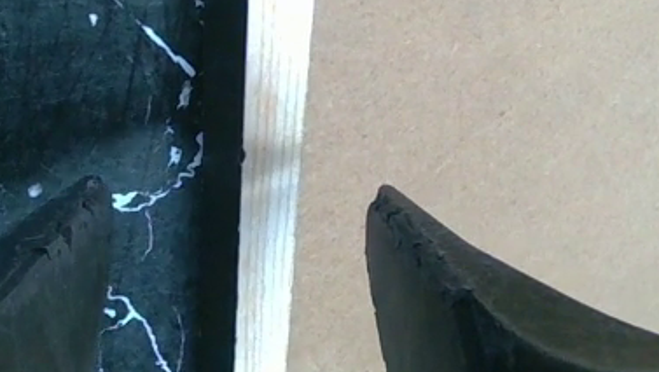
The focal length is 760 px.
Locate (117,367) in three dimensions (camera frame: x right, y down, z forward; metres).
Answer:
(-0.054, 0.046, 0.192)

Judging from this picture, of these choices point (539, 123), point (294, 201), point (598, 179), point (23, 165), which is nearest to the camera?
point (23, 165)

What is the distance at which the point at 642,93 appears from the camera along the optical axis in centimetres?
23.7

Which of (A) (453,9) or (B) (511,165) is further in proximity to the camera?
(B) (511,165)

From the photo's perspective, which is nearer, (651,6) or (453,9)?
(453,9)

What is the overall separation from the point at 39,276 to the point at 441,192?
5.24 inches

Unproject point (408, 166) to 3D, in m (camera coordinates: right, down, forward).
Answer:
(0.020, -0.005, 0.199)

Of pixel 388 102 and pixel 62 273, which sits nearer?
pixel 62 273

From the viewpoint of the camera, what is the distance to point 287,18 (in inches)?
5.97

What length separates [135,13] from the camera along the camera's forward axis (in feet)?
0.484

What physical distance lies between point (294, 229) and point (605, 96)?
0.108 metres

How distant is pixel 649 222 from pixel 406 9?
14.7cm

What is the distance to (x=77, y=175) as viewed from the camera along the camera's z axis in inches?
6.25

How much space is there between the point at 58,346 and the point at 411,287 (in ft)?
0.168

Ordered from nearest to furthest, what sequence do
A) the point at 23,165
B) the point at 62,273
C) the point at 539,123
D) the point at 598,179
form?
the point at 62,273 → the point at 23,165 → the point at 539,123 → the point at 598,179

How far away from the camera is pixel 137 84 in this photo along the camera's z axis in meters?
0.156

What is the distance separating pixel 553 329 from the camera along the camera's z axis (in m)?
0.082

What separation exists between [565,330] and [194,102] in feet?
0.346

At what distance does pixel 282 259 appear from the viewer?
18.1 centimetres

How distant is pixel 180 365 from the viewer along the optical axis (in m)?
0.204

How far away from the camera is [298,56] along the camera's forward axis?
0.515ft

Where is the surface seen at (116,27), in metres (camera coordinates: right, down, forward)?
(-0.043, -0.032, 0.147)

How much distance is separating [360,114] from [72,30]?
0.233 ft
